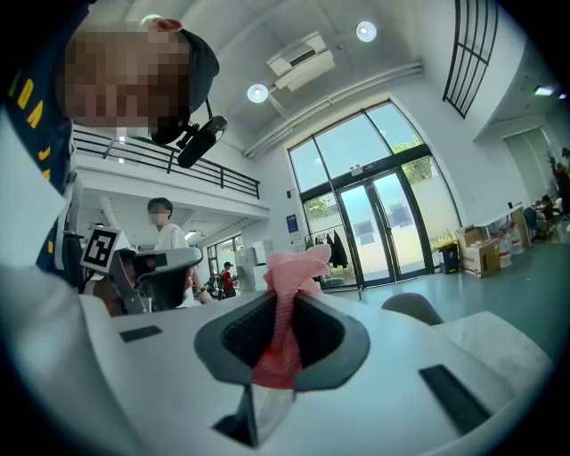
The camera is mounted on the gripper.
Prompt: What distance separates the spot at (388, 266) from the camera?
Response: The spot at (388, 266) sits about 2469 millimetres away.

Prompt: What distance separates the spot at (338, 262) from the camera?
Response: The spot at (338, 262) sits about 2687 millimetres away.

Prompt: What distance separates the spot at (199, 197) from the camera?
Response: The spot at (199, 197) sits about 2350 millimetres away.

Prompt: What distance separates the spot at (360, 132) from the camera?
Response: The spot at (360, 132) sits about 2863 millimetres away.

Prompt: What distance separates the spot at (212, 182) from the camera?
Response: The spot at (212, 182) sits about 2891 millimetres away.

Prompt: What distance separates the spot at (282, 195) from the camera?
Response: The spot at (282, 195) sits about 3778 millimetres away.

